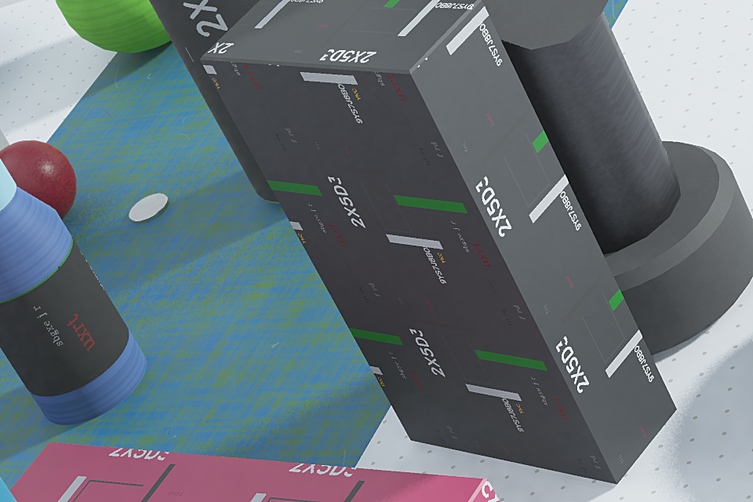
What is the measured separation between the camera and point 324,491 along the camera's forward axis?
81.3 cm

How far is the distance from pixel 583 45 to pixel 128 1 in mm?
403

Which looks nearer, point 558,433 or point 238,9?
point 558,433

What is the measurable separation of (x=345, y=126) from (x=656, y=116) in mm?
239

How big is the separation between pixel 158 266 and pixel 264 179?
5.9 cm

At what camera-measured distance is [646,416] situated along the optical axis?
2.687 ft

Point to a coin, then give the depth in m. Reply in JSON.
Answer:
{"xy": [148, 209], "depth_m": 1.088}

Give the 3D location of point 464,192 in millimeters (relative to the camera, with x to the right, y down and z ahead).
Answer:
(26, -17, 754)

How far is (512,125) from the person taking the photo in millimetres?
762

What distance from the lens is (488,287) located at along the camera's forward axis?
0.78 metres

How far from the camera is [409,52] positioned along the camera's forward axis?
739 millimetres

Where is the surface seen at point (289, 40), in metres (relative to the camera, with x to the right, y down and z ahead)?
(-0.027, -0.064, 0.778)

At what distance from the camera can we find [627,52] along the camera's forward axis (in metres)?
1.03

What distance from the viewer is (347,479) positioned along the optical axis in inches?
32.02

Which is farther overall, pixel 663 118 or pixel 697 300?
pixel 663 118

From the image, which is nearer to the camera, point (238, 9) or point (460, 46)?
point (460, 46)

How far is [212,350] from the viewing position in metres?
0.98

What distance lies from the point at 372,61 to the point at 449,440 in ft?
0.55
